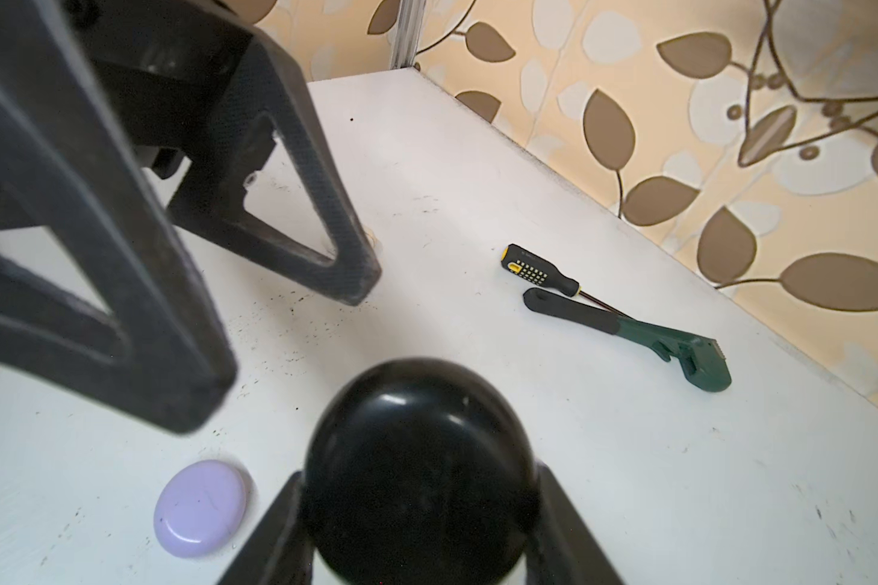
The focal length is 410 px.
Side to side, the width of the closed lilac case at (202,509) is about 5.0 cm.
Measured in 3D, the distance from the closed lilac case at (202,509) to the rounded black charging case at (419,484) is 22.5 cm.
